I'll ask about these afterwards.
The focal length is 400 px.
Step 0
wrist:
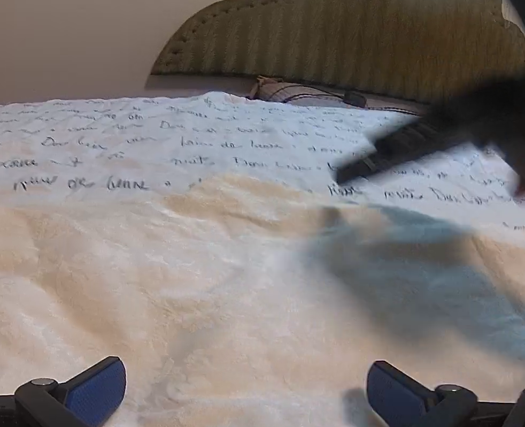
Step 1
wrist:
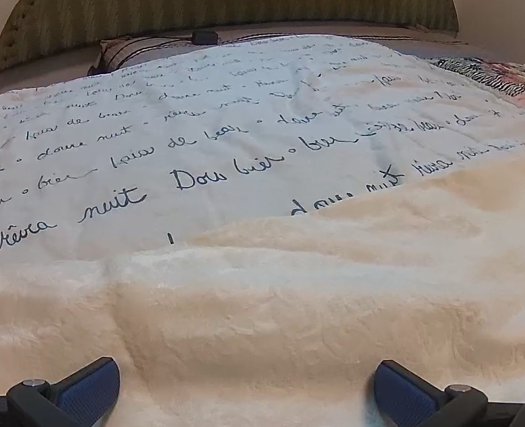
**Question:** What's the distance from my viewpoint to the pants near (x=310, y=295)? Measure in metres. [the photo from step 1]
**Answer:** ~0.15 metres

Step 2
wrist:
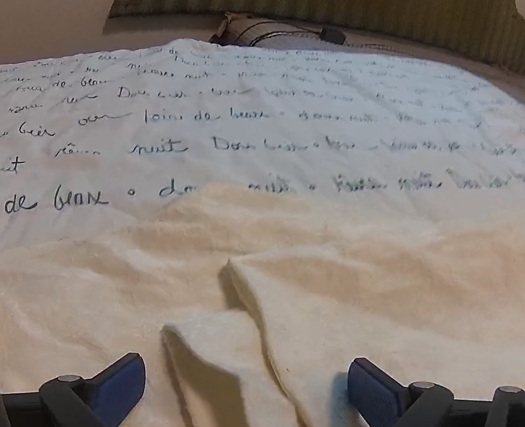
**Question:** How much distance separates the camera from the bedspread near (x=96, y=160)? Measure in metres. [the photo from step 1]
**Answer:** ~0.30 metres

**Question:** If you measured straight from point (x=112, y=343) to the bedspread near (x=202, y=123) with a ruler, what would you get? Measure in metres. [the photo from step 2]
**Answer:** ~0.25 metres

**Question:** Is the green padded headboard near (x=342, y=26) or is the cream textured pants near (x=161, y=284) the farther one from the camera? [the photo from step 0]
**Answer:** the green padded headboard

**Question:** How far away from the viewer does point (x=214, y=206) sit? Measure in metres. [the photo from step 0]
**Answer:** ~0.26 metres

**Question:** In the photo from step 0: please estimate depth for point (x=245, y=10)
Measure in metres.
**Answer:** ~1.32 metres

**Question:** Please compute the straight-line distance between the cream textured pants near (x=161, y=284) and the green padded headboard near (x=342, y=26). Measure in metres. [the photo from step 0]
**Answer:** ~1.49 metres

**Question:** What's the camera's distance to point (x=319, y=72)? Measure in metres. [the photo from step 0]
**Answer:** ~1.48 metres

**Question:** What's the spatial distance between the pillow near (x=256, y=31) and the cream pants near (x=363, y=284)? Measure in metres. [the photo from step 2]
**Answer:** ~1.06 metres

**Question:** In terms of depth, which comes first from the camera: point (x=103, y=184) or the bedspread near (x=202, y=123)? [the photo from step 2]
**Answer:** point (x=103, y=184)

